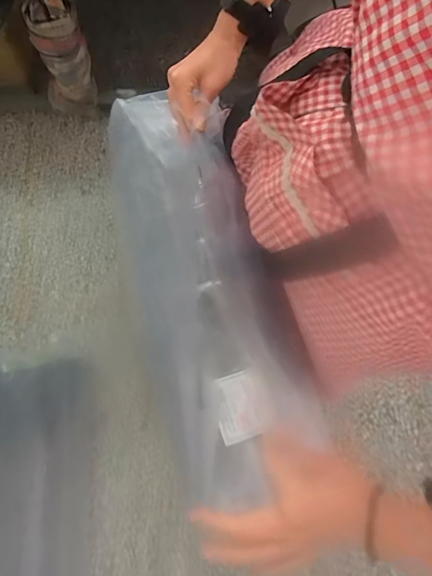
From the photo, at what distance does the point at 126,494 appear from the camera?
4.004 feet

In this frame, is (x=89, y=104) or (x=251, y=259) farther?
(x=89, y=104)

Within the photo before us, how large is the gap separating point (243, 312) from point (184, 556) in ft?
2.844

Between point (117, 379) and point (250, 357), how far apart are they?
0.752m

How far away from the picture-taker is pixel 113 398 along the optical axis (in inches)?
48.59

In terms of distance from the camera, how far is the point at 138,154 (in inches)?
23.21

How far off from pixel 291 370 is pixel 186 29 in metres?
1.195

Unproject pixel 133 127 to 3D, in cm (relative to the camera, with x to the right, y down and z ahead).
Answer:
(-11.3, -22.3, 57.1)

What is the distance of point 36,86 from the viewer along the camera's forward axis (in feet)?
3.809

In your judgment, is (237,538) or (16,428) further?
(16,428)

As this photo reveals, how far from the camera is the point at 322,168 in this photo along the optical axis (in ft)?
1.188

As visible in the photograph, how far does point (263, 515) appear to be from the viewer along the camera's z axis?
45.5cm

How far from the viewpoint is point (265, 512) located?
454 millimetres

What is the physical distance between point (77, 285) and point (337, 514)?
952 millimetres

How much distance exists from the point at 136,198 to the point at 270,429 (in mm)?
324

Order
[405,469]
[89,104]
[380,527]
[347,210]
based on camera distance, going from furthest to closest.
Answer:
[405,469] → [89,104] → [380,527] → [347,210]

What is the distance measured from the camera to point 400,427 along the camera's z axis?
130.3 centimetres

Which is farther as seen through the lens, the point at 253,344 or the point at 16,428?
the point at 16,428

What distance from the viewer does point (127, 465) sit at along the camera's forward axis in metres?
1.227

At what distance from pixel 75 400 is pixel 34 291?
29.6 centimetres

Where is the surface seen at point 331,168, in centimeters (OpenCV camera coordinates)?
(9.1, -10.1, 35.9)

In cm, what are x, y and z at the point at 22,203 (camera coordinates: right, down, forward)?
(-56.8, -25.5, 124.0)

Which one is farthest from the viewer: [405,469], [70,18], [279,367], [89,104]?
[405,469]
